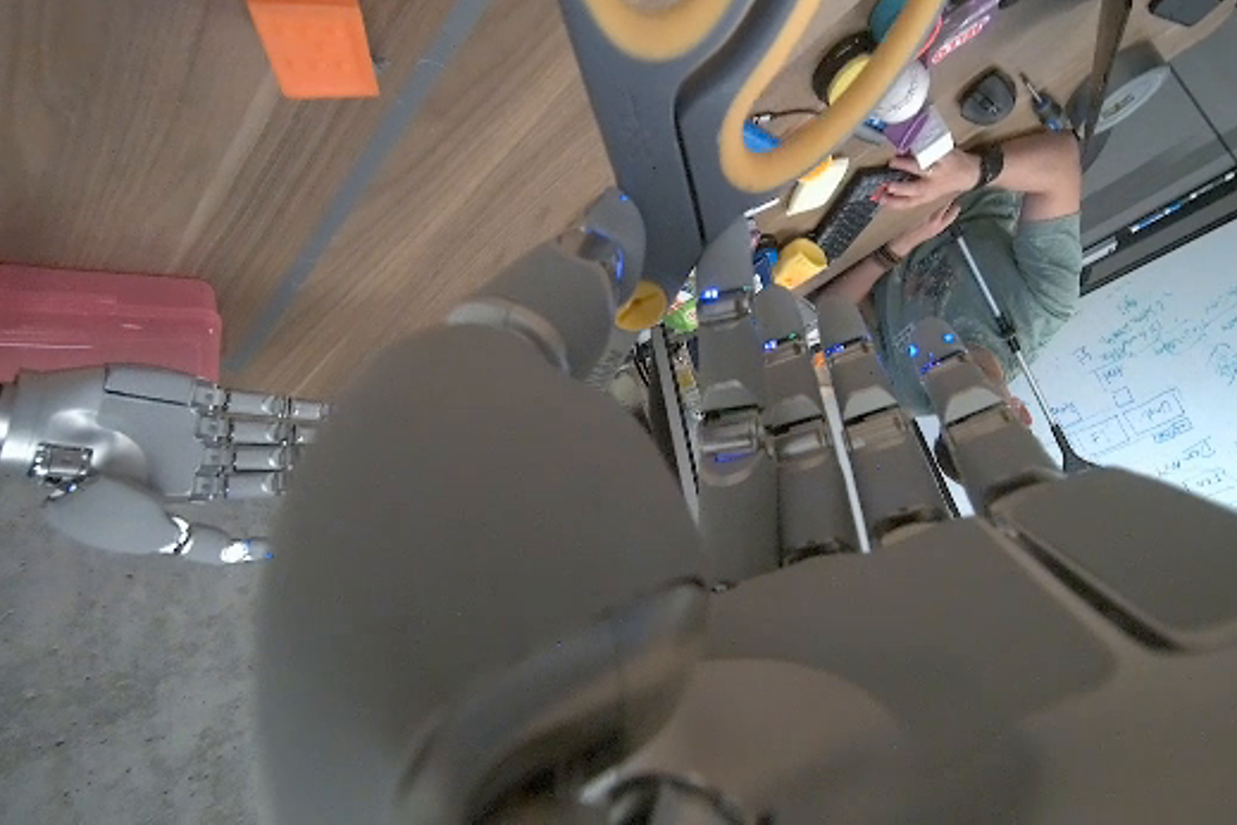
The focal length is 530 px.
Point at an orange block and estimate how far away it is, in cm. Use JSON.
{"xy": [325, 48], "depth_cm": 31.3}
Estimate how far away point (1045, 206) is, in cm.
107.8
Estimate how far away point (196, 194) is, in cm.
41.9
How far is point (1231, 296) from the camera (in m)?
1.43
